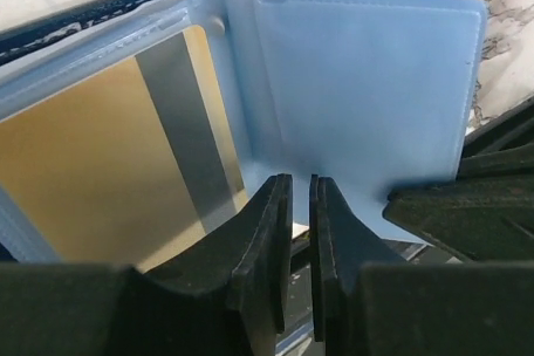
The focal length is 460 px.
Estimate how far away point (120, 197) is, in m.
0.12
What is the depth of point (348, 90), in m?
0.13
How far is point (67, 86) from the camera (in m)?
0.10
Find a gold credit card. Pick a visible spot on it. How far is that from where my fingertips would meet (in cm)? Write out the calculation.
Where the fingertips would meet: pixel (301, 186), depth ≈ 14.9 cm
Gold credit card: pixel (120, 166), depth ≈ 11.4 cm
Ahead = object depth − fingertip depth = 11.4 − 14.9 = -3.5 cm
Right of the fingertips ≈ -4.4 cm
Down from the fingertips ≈ -0.9 cm
Straight-line distance = √(ahead² + right² + down²) = √((-3.5)² + (-4.4)² + (-0.9)²) = 5.7 cm
